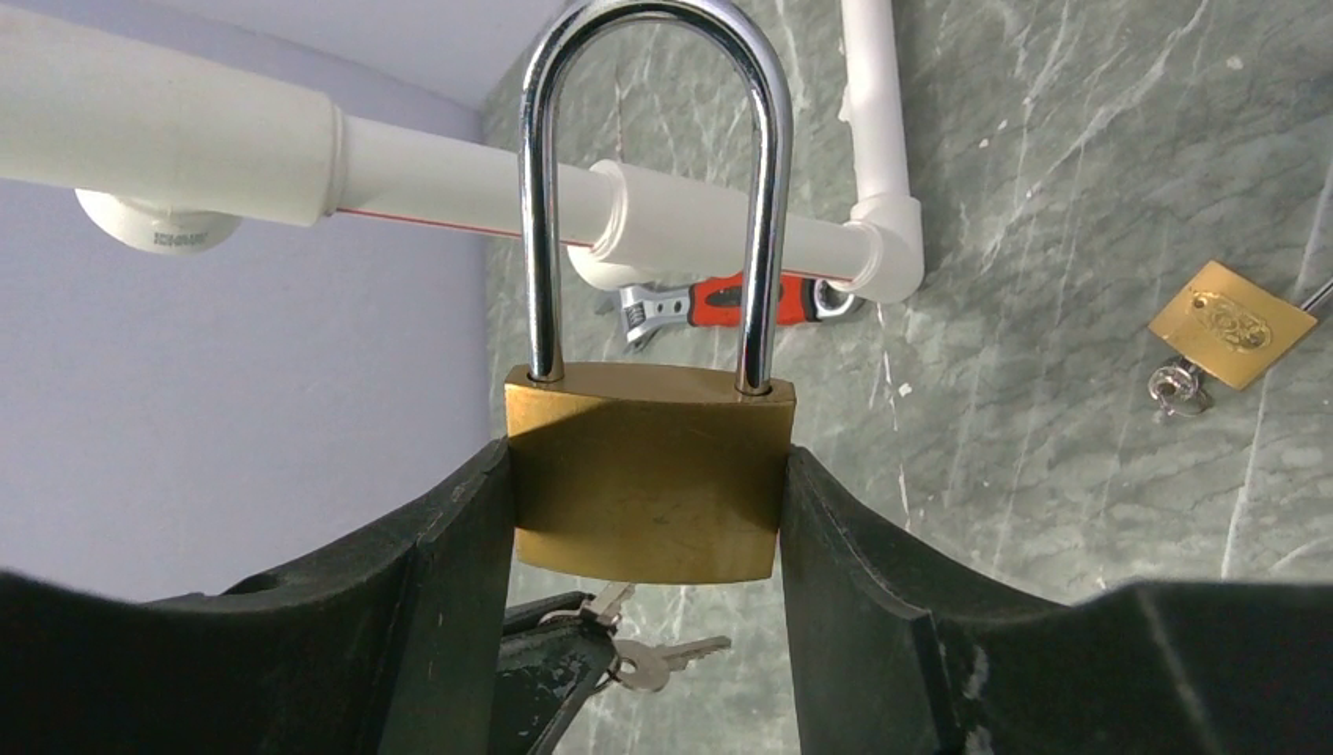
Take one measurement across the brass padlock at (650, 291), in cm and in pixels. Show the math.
Physical span ≈ 4.5 cm
Edge pixels: (527, 291), (777, 291)
Span in pixels = 777 - 527 = 250 px
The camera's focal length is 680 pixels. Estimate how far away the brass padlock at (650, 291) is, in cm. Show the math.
Depth = focal length * physical span / span in pixels = 680 * 4.5 / 250 = 12.2 cm
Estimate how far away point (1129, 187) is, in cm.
26.8
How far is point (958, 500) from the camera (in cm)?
31.7
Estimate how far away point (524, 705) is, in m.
0.16
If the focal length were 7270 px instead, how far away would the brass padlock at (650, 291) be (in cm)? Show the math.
Depth = focal length * physical span / span in pixels = 7270 * 4.5 / 250 = 130.9 cm
